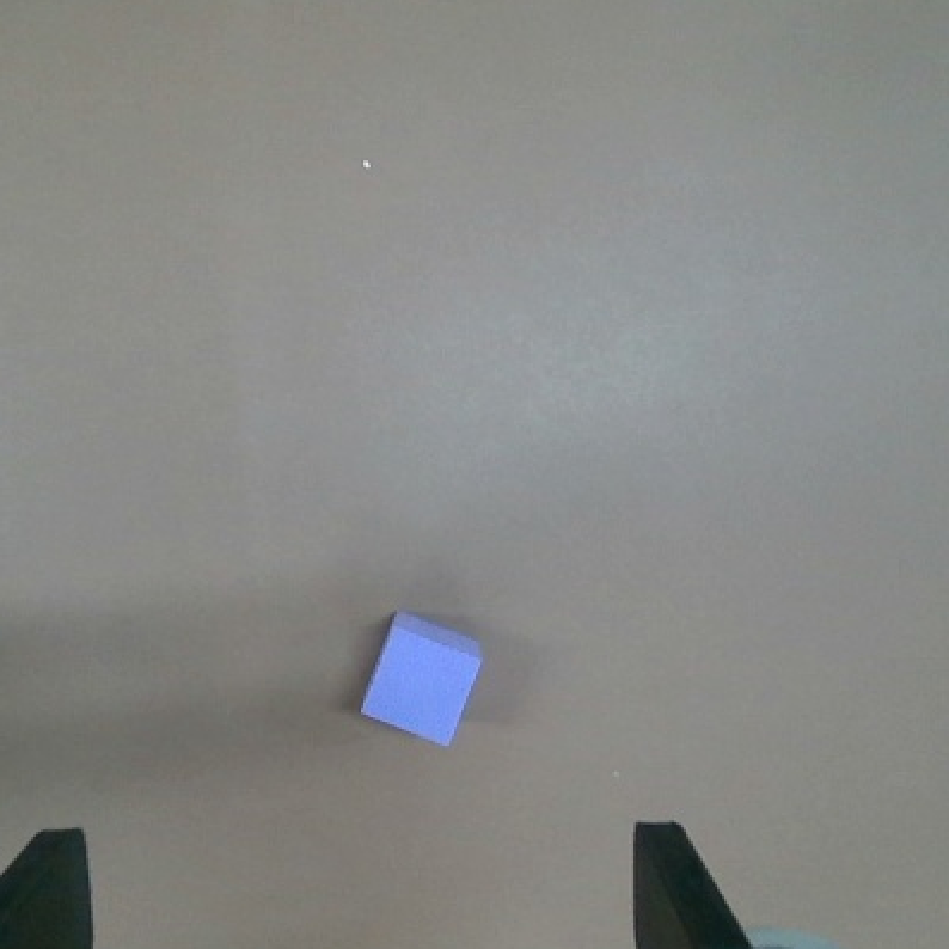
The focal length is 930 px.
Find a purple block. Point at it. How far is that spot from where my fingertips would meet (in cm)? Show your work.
Where the fingertips would meet: at (363, 842), depth ≈ 16.4 cm
Purple block: at (426, 670), depth ≈ 58.4 cm
Forward = object depth - fingertip depth = 58.4 - 16.4 = 42.0 cm
Right of the fingertips ≈ 1.2 cm
Down from the fingertips ≈ 4.4 cm
Total distance = √(forward² + right² + down²) = √(42.0² + 1.2² + 4.4²) = 42.2 cm
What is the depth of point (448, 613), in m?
0.639
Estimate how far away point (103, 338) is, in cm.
63.0
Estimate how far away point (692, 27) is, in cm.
61.2
